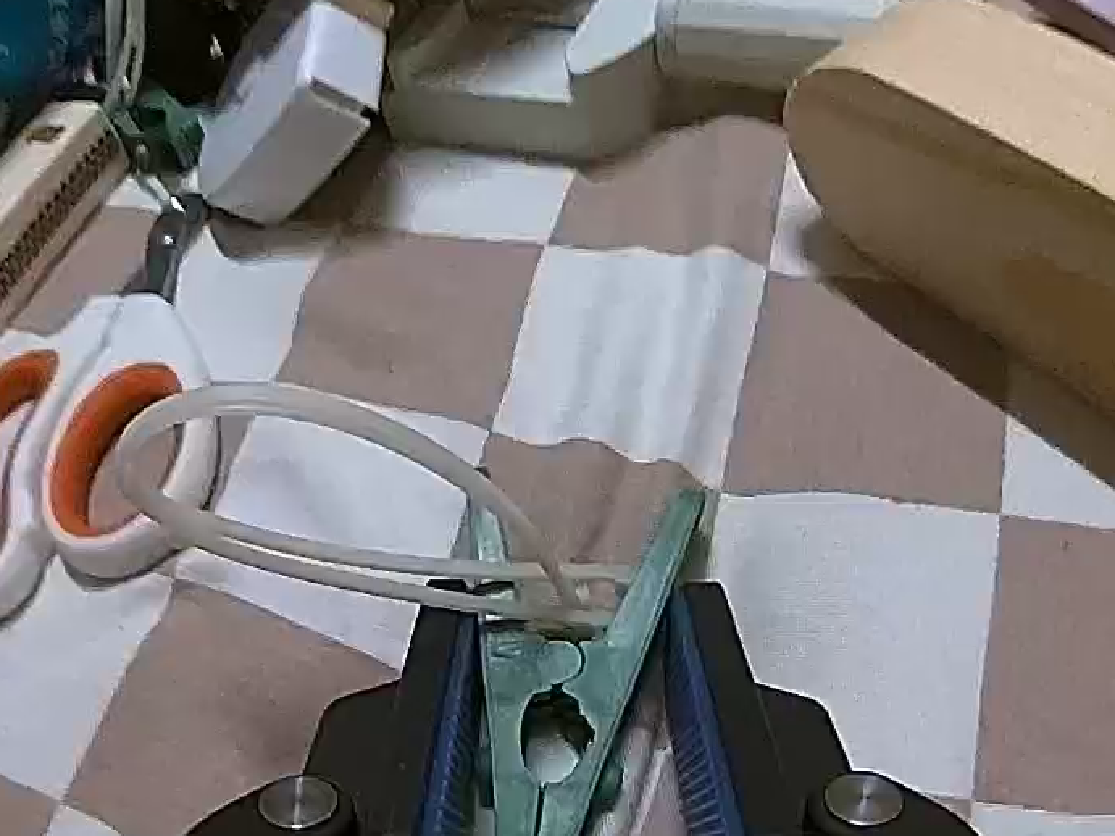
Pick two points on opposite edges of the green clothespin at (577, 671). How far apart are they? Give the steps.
Actual span ≈ 1.9 cm
Edge pixels: (479, 637), (633, 691)
Span in pixels = sqrt((633 - 479)^2 + (691 - 637)^2) = 163 px
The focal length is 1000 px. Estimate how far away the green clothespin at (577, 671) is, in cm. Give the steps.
Distance from the camera = focal length * actual span / span in pixels = 1000 * 1.9 / 163 = 11.7 cm
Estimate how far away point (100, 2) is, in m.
0.20
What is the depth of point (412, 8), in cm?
18.0
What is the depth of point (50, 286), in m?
0.19
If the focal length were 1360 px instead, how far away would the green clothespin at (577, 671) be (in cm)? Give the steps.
Distance from the camera = focal length * actual span / span in pixels = 1360 * 1.9 / 163 = 15.9 cm
